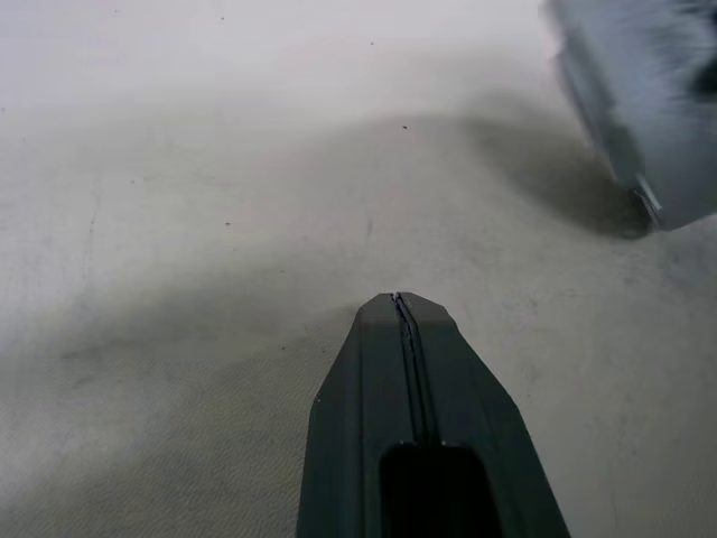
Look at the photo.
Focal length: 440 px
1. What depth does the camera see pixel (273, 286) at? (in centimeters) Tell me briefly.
The camera is 11.0 centimeters from pixel (273, 286).
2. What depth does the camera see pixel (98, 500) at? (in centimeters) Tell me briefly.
The camera is 7.9 centimeters from pixel (98, 500).
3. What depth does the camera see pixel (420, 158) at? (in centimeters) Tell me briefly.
The camera is 14.8 centimeters from pixel (420, 158).
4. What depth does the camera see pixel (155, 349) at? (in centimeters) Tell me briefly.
The camera is 9.9 centimeters from pixel (155, 349).
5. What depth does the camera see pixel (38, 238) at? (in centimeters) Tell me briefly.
The camera is 11.3 centimeters from pixel (38, 238).
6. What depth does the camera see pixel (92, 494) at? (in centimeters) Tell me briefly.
The camera is 8.0 centimeters from pixel (92, 494).
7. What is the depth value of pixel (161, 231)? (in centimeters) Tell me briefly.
11.9 centimeters.
